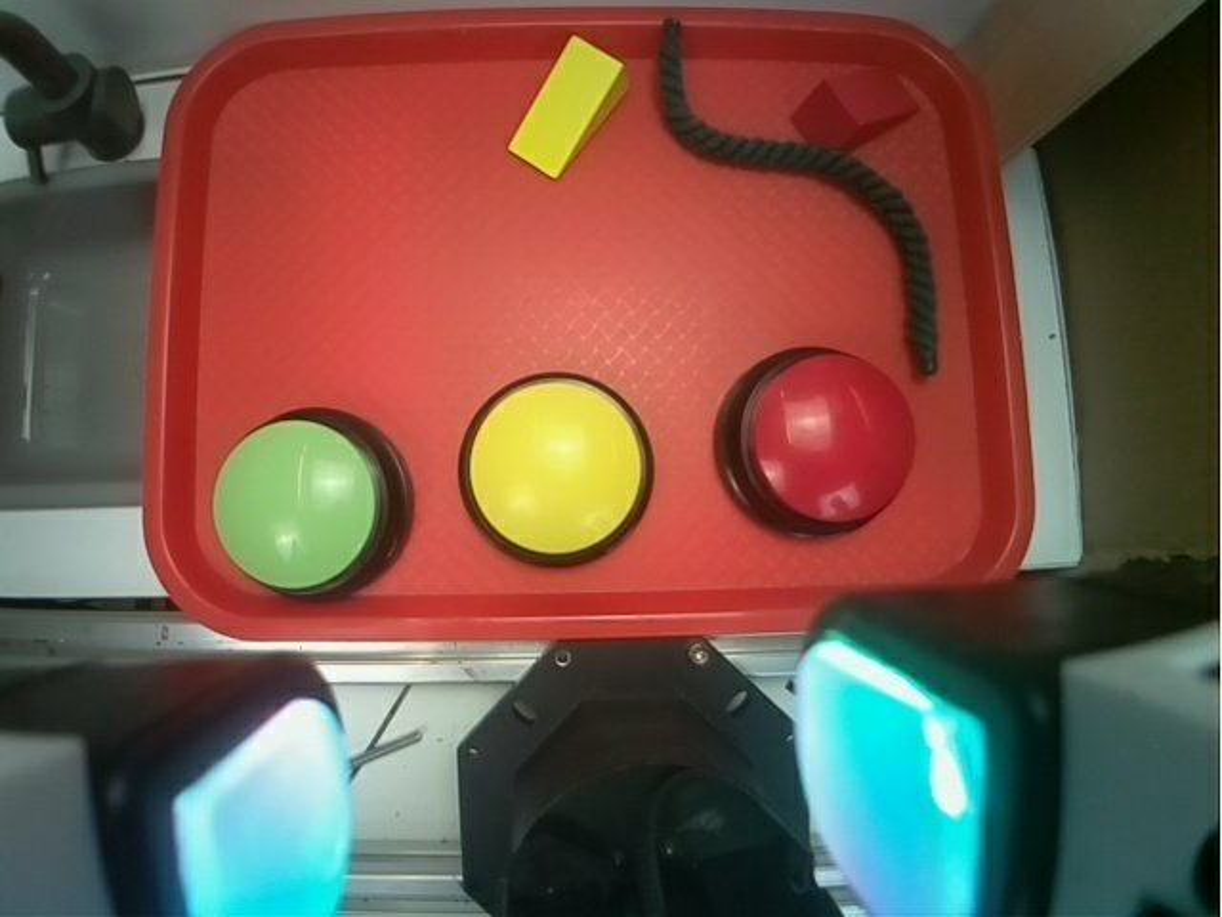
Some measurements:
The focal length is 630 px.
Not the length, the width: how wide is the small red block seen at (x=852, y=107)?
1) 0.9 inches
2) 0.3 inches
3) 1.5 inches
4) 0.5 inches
3) 1.5 inches
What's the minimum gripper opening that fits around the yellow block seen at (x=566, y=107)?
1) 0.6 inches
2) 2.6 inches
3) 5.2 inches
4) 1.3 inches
4) 1.3 inches
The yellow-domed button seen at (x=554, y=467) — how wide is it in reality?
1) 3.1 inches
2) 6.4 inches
1) 3.1 inches
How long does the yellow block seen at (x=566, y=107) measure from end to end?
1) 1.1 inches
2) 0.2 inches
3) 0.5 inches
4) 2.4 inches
4) 2.4 inches
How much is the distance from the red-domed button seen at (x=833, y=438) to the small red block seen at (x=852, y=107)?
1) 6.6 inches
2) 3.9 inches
1) 6.6 inches
